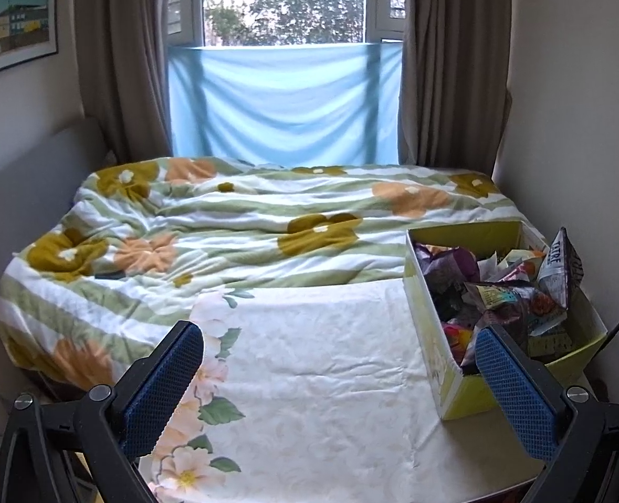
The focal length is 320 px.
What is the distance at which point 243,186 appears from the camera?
1.301 metres

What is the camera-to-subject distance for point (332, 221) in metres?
1.112

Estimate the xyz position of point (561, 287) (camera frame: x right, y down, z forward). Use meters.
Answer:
(0.335, 0.055, 0.336)

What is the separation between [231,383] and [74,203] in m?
1.083

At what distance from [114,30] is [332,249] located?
1.470 meters

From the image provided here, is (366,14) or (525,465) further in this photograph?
(366,14)

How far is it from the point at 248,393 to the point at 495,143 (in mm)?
1620

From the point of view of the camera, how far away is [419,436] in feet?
1.212

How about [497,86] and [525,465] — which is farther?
[497,86]

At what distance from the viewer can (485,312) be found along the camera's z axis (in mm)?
326

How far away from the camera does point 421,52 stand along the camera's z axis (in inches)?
47.45

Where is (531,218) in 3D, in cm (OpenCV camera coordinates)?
(99.2, -13.7, 120.3)

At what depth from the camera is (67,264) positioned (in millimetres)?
874

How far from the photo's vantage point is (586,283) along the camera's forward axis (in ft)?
2.760

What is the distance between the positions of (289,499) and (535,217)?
4.608 feet

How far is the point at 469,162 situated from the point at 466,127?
202 millimetres

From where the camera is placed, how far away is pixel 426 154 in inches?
60.56

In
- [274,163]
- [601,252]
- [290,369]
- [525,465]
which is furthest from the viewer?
[274,163]

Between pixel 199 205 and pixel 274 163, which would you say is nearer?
pixel 199 205

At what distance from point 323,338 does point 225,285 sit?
47.6cm

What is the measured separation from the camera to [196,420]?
40.7cm

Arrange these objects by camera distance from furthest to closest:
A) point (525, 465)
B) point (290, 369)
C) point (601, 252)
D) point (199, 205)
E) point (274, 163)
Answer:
point (274, 163) → point (199, 205) → point (601, 252) → point (290, 369) → point (525, 465)

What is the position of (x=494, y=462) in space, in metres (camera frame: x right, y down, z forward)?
(0.235, 0.289, 0.311)
